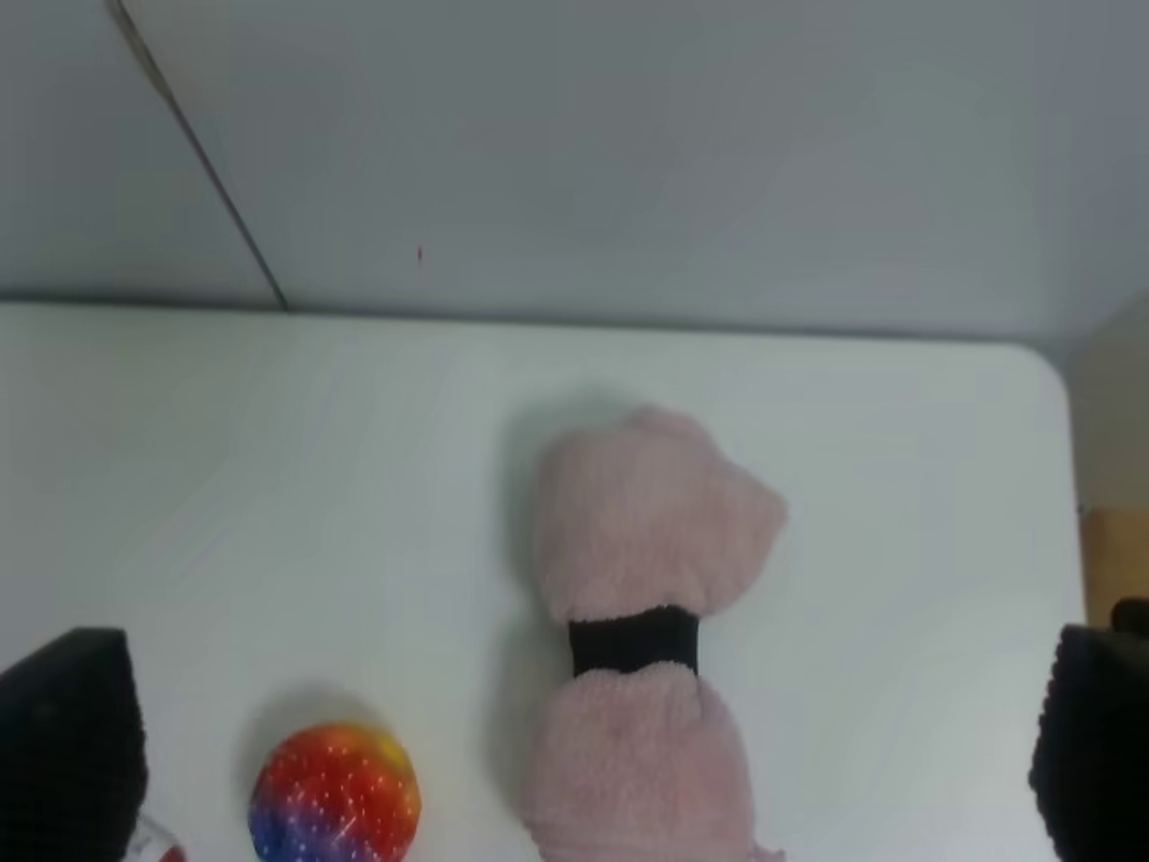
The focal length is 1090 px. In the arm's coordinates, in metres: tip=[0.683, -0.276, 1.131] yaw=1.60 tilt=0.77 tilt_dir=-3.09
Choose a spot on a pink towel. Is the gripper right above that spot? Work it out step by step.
Pink towel: at (649, 521)
Where the gripper would land: (577, 814)
Offset right in the image ≈ 0.028 m
Offset up in the image ≈ 0.102 m
Image right, in the arm's axes = (cos(yaw), sin(yaw)) = (cos(1.60), sin(1.60)) = (-0.029, 1.000)
Image up, in the arm's axes = (-sin(yaw), cos(yaw)) = (-1.000, -0.029)
Move = offset right × image right + offset up × image up = 0.028 × (-0.029, 1.000) + 0.102 × (-1.000, -0.029) = (-0.103, 0.025) m
Target = tip + move = (0.683, -0.276) + (-0.103, 0.025) = (0.580, -0.251) m
Length of the move = √((-0.103)² + 0.025²) = 0.106 m
Lined up (within 0.02 m)? 0.106 ≥ 0.02, so no
